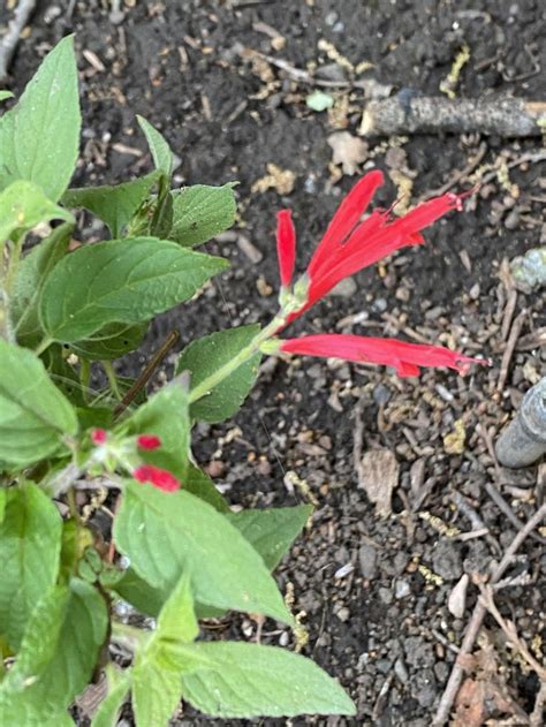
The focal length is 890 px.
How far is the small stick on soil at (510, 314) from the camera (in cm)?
40.5
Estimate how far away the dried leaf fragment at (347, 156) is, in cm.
43.6
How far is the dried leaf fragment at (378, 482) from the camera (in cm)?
38.8
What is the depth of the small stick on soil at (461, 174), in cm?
43.2
